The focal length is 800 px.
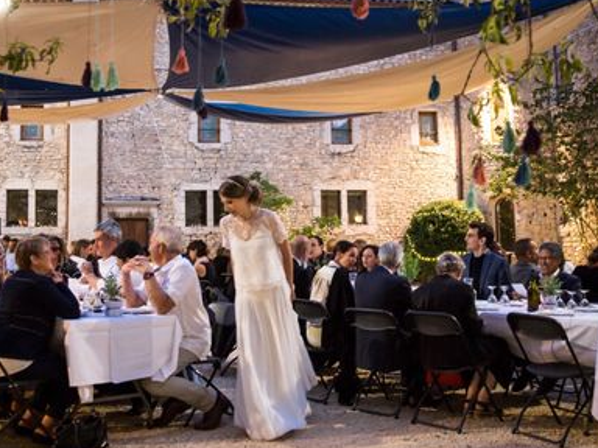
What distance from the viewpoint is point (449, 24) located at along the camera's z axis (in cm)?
609

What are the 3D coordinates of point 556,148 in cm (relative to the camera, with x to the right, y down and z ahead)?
(542, -160, 1703)

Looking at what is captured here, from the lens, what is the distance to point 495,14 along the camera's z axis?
2.77 m

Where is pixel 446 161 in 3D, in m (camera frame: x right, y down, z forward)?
(4.14, -1.79, 22.71)

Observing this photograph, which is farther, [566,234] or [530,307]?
[566,234]

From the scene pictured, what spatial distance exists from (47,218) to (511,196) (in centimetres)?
1154

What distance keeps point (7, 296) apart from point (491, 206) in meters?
18.2

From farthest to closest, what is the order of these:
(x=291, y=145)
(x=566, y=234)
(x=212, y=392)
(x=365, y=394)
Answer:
(x=291, y=145) > (x=566, y=234) > (x=365, y=394) > (x=212, y=392)

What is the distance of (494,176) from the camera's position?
62.8 feet

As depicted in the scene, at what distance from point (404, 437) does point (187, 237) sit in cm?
1621

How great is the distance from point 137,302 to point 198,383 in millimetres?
825

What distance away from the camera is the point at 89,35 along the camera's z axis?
20.0 feet

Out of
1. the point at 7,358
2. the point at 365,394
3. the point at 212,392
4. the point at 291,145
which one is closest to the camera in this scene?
the point at 7,358

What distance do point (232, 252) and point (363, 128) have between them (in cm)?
1720

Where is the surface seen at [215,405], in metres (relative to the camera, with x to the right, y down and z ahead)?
(-0.57, 1.23, 5.54)

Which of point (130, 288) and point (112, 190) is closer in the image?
point (130, 288)

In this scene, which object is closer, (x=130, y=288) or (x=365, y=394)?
(x=130, y=288)

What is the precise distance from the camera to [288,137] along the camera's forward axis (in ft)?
71.3

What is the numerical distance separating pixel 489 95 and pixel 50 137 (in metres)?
19.0

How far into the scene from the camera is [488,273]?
7254 mm

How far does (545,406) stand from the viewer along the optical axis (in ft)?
20.4

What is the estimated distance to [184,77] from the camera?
709 cm

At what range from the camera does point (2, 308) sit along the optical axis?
4659 millimetres
